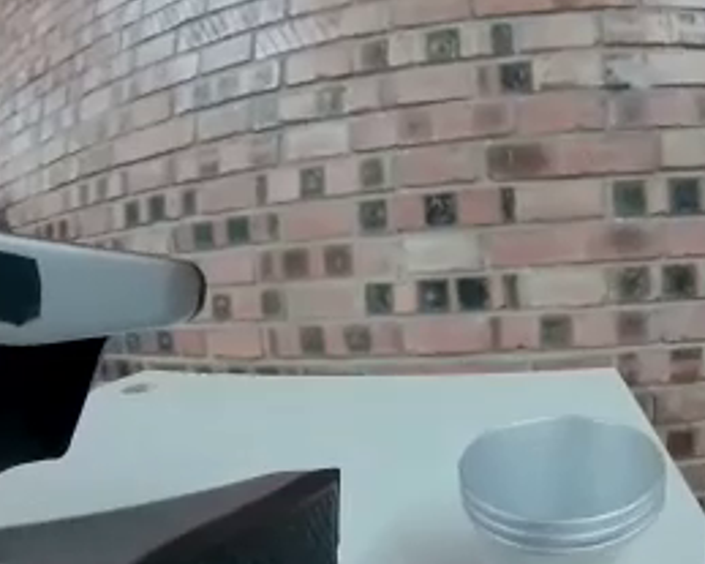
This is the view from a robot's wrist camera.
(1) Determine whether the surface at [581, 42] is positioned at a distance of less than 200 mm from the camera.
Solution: Nope
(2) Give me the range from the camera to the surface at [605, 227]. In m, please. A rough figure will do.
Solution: 0.44 m
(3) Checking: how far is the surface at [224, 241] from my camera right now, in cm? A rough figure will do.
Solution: 69 cm
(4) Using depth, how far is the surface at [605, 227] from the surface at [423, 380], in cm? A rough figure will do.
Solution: 31 cm
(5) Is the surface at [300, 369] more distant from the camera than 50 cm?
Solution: Yep
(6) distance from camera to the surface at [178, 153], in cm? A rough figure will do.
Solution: 73 cm
